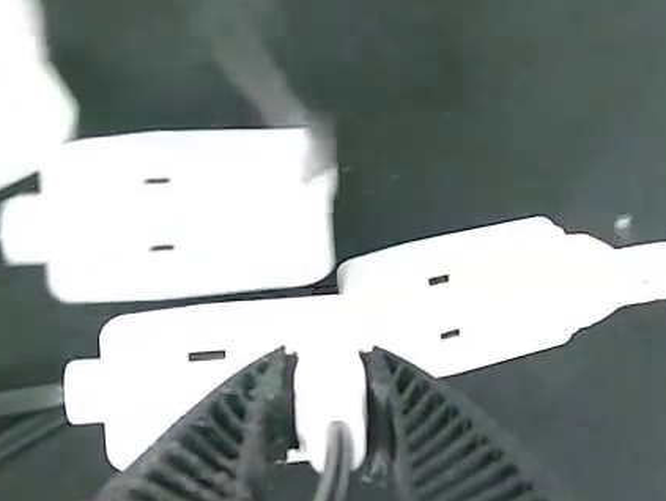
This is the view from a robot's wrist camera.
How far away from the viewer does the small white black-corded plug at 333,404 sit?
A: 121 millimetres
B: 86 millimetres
A: 121 millimetres

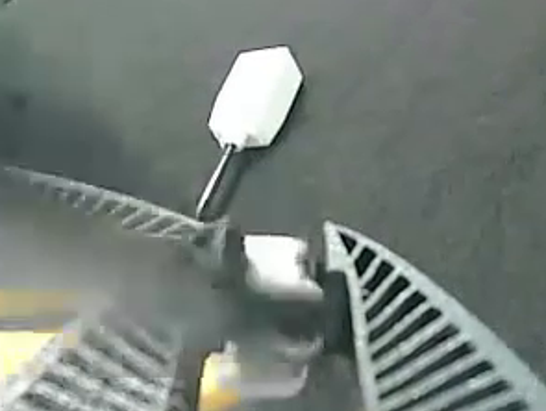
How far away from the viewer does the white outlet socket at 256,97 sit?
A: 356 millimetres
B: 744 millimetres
A: 356 millimetres

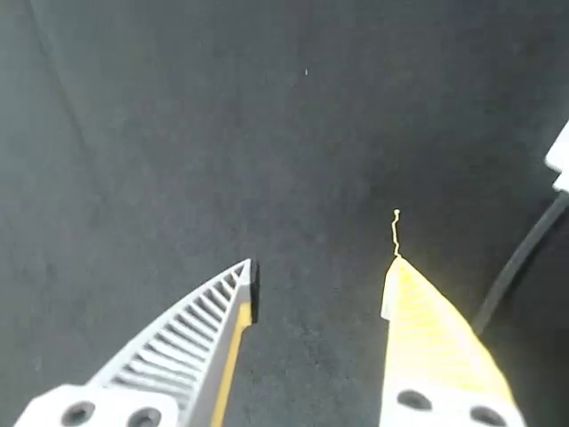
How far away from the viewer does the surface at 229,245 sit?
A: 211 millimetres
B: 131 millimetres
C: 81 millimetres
A: 211 millimetres

